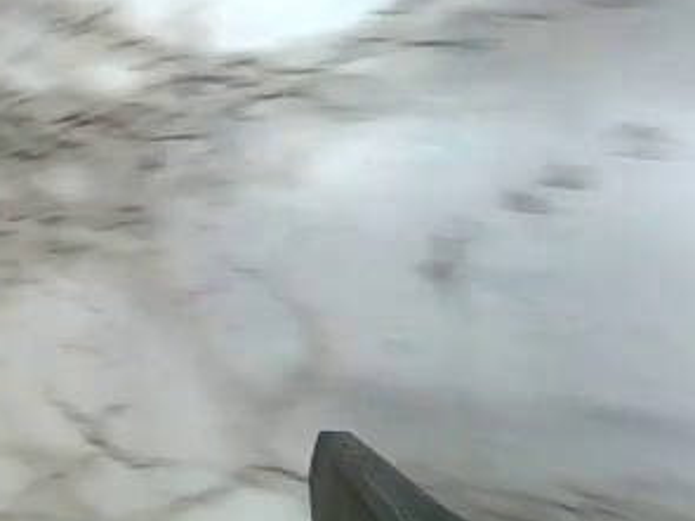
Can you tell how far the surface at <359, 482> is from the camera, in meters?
Maybe 0.119 m.
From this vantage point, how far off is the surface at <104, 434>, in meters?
Roughly 0.217 m from the viewpoint.
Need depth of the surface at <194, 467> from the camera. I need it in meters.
0.210 m or so.
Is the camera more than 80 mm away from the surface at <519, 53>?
yes
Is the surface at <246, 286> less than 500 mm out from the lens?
yes
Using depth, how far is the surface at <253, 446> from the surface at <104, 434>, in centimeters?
Estimated: 3.7 cm.
